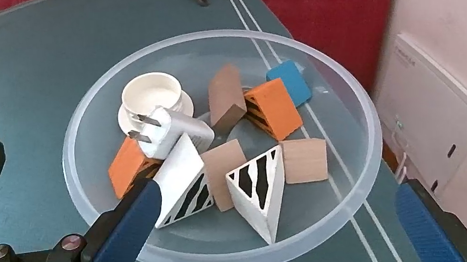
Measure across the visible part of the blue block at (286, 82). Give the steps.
True size: about 3.9 cm
Edge pixels: (277, 66), (300, 104)
Apparent size = sqrt((300 - 277)^2 + (104 - 66)^2) = 44 px
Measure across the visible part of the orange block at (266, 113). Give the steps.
True size: about 3.5 cm
Edge pixels: (251, 122), (292, 101)
Apparent size = sqrt((292 - 251)^2 + (122 - 101)^2) = 46 px
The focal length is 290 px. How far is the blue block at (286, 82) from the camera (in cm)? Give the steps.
Distance from the camera = focal length * true size / apparent size = 290 * 3.9 / 44 = 25.7 cm
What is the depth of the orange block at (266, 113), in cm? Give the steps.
Distance from the camera = focal length * true size / apparent size = 290 * 3.5 / 46 = 22.1 cm
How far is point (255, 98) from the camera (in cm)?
21.7
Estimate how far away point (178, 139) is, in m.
0.168
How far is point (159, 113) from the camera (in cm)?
16.8
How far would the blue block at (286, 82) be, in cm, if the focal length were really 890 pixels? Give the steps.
Distance from the camera = focal length * true size / apparent size = 890 * 3.9 / 44 = 78.9 cm
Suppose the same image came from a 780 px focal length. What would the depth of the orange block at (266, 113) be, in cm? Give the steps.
Distance from the camera = focal length * true size / apparent size = 780 * 3.5 / 46 = 59.3 cm
